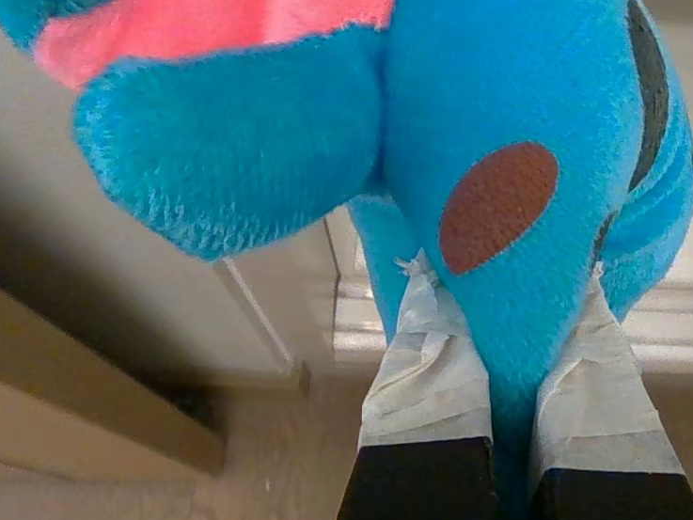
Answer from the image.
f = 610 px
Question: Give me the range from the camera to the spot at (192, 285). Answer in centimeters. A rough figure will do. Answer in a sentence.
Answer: In this image, the depth of the spot at (192, 285) is roughly 51 cm.

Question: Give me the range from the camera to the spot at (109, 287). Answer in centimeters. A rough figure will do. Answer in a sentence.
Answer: In this image, the depth of the spot at (109, 287) is roughly 51 cm.

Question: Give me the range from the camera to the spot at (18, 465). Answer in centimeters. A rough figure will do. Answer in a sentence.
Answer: In this image, the depth of the spot at (18, 465) is roughly 62 cm.

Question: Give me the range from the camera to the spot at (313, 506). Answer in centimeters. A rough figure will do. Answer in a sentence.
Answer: In this image, the depth of the spot at (313, 506) is roughly 69 cm.

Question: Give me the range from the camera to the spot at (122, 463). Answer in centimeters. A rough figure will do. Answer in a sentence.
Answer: In this image, the depth of the spot at (122, 463) is roughly 59 cm.

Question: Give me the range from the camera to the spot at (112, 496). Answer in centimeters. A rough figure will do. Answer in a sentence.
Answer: In this image, the depth of the spot at (112, 496) is roughly 72 cm.

